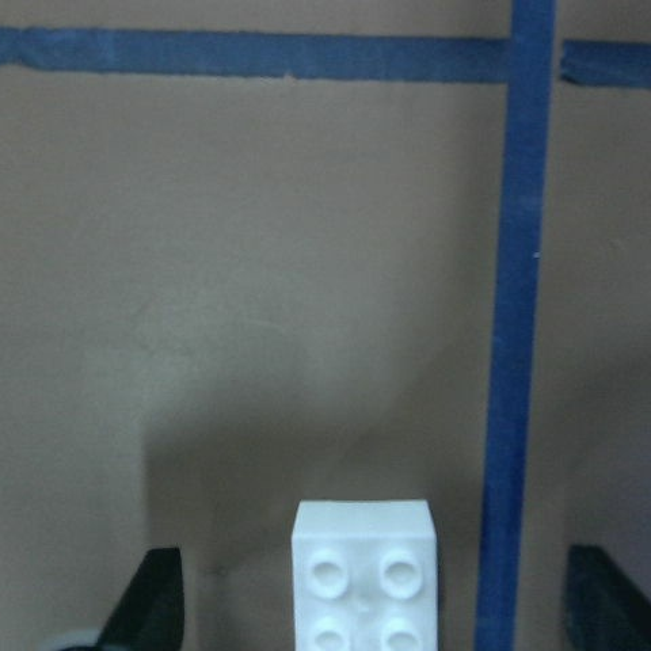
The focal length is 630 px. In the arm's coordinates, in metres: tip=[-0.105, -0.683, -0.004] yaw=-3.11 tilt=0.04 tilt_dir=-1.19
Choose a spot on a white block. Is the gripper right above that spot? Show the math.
White block: at (362, 555)
Spot straight below the gripper: (377, 553)
Offset right in the image ≈ -0.005 m
Offset up in the image ≈ 0.007 m
Image right, in the arm's axes = (cos(yaw), sin(yaw)) = (cos(-3.11), sin(-3.11)) = (-1.000, -0.032)
Image up, in the arm's axes = (-sin(yaw), cos(yaw)) = (0.032, -1.000)
Move = offset right * image right + offset up * image up = -0.005 * (-1.000, -0.032) + 0.007 * (0.032, -1.000) = (0.005, -0.007) m
New position = tip + move = (-0.105, -0.683) + (0.005, -0.007) = (-0.100, -0.690) m
Length of the move = sqrt(0.005^2 + (-0.007)^2) = 0.009 m
Lined up (within 0.02 m)? 0.009 < 0.02, so yes
